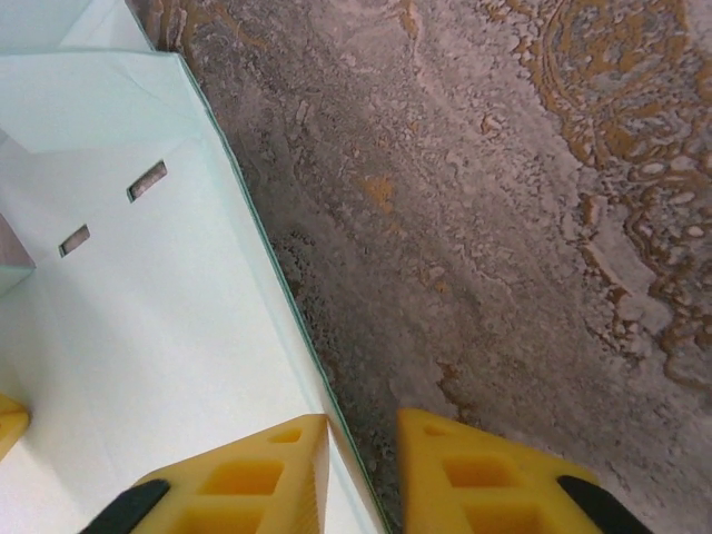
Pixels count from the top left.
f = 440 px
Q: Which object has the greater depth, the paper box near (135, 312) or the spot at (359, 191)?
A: the paper box near (135, 312)
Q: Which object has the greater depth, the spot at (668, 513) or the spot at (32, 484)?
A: the spot at (32, 484)
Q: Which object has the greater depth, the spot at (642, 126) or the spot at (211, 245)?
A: the spot at (211, 245)
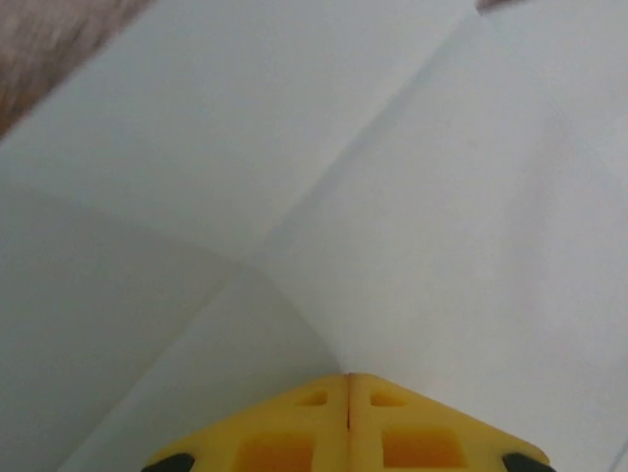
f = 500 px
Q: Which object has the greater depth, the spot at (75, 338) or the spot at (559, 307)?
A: the spot at (559, 307)
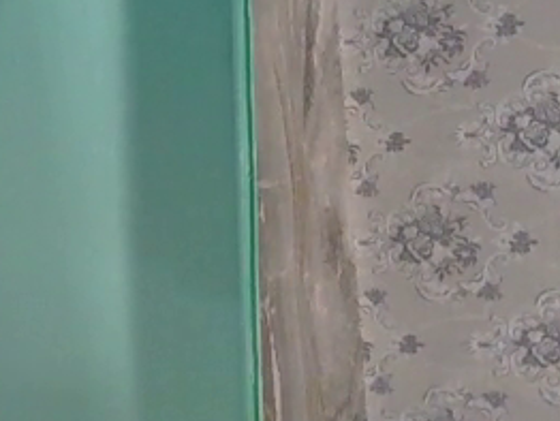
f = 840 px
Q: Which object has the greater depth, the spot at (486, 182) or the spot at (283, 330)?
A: the spot at (486, 182)
